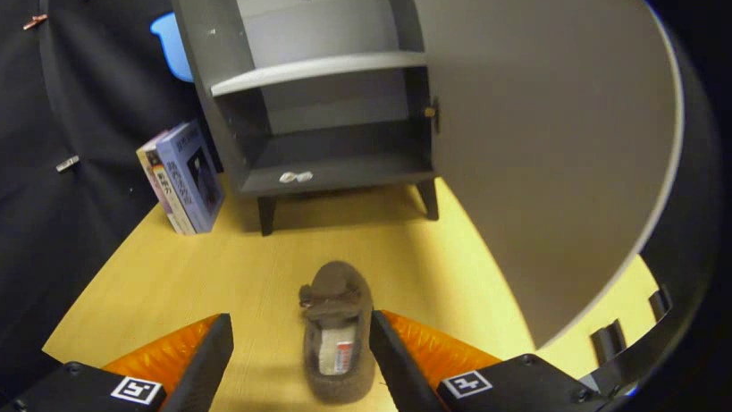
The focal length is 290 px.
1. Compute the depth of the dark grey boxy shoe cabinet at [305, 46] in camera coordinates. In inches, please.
22.0 in
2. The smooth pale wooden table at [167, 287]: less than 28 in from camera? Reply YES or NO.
YES
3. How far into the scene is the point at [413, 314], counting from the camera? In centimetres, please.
38.2 cm
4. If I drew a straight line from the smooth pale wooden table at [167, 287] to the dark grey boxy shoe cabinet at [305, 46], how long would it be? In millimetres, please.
655 mm
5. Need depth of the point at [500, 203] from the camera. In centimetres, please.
26.8 cm
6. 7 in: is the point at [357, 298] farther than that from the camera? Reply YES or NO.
YES
